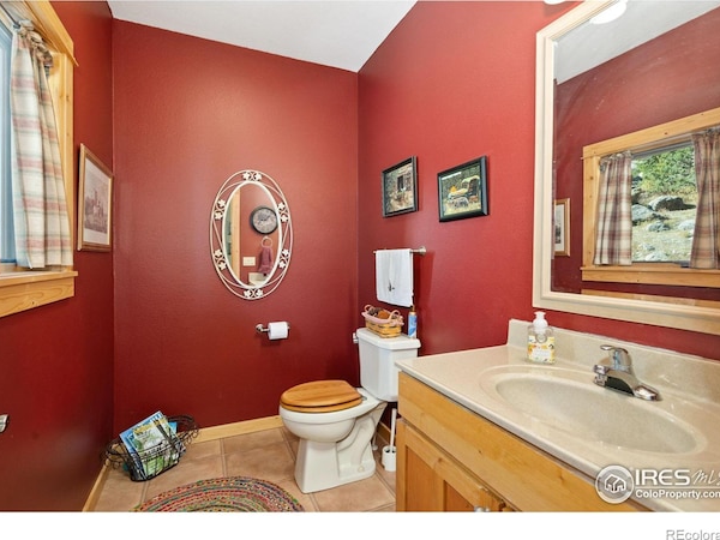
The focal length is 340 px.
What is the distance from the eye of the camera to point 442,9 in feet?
5.62

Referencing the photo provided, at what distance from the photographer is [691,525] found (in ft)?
1.72

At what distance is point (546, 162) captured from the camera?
4.04 ft

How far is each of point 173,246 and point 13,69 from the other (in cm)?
119

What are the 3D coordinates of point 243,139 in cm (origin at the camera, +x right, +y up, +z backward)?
(-79, 87, -229)

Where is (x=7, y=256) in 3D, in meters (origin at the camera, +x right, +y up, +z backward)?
(-1.17, 0.05, -1.13)

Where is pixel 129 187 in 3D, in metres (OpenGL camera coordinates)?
(-1.39, 0.49, -2.05)

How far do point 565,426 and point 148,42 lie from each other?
2.83 m

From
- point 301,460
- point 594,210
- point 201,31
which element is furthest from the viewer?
point 201,31

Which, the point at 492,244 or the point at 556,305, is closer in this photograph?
the point at 556,305

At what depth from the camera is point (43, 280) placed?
3.64 feet

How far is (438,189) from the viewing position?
1.75 meters

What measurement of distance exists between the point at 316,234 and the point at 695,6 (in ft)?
6.71

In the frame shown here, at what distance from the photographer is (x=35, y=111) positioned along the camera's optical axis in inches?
42.8

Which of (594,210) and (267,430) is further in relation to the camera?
(267,430)

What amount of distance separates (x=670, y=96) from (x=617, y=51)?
239mm

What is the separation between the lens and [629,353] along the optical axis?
3.24 ft

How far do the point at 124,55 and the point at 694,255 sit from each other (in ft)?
9.25

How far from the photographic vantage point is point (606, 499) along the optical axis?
589 millimetres

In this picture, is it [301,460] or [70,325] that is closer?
[70,325]

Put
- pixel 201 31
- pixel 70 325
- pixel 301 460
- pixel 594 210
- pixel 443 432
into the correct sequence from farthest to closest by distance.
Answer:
pixel 201 31 → pixel 301 460 → pixel 70 325 → pixel 594 210 → pixel 443 432

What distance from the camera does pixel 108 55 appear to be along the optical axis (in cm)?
193

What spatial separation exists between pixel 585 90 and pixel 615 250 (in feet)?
1.79
